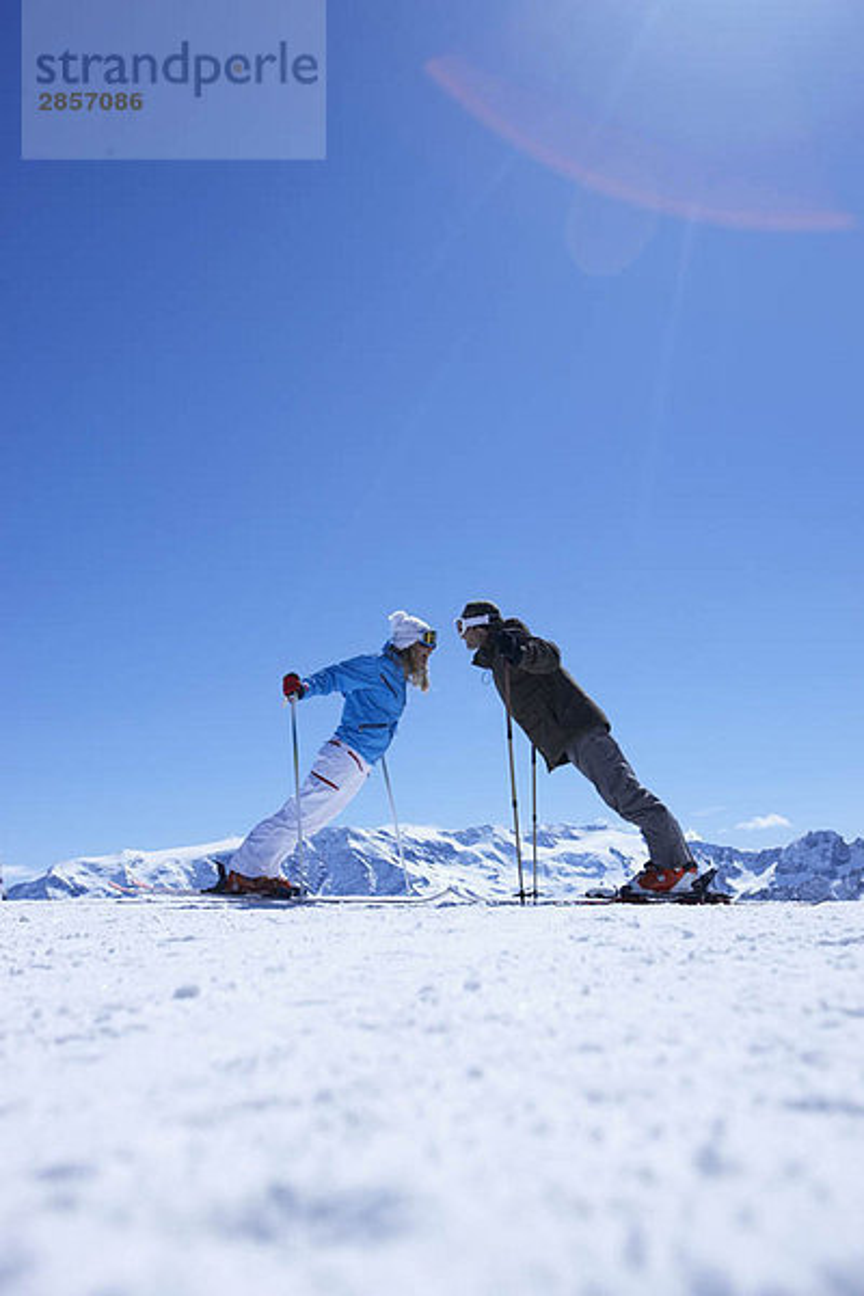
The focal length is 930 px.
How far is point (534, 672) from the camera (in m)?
4.370
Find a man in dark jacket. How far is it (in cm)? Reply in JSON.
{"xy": [575, 737], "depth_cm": 426.5}
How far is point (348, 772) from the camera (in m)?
4.587
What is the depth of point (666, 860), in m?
4.103
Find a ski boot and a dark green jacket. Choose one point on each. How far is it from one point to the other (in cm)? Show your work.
Ski boot: at (251, 886), depth ≈ 454.7 cm
Dark green jacket: at (541, 694), depth ≈ 439.5 cm
Gap in the image plane ≈ 168.5 cm
Depth gap = 454.7 - 439.5 = 15.2 cm
Distance = √(gap in the image plane² + depth gap²) = √(168.5² + 15.2²) = 169.2 cm
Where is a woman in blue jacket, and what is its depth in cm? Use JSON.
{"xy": [340, 752], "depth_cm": 457.0}
